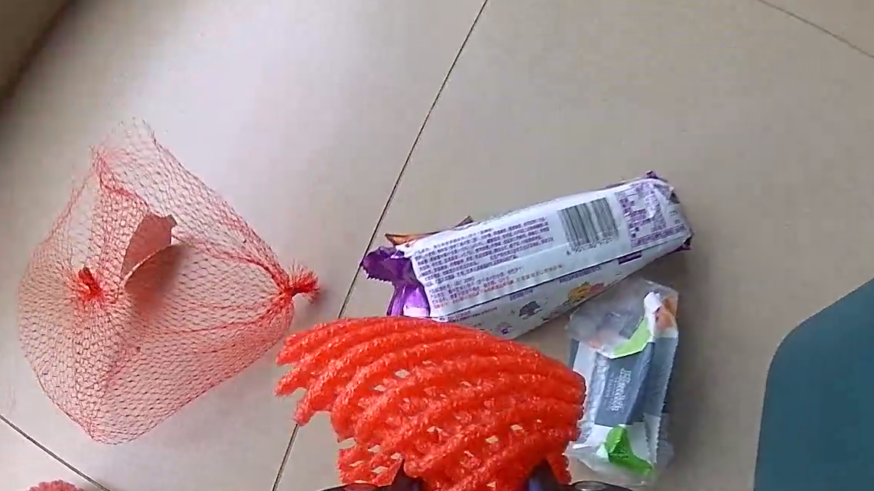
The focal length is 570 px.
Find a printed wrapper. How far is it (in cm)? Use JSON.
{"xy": [511, 272], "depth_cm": 29.4}
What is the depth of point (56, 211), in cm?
36.3
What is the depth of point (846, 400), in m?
0.239
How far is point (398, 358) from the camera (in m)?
0.125
